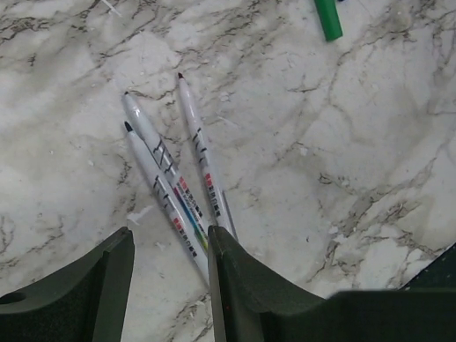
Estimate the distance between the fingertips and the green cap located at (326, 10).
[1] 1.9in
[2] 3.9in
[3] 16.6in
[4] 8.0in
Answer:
4
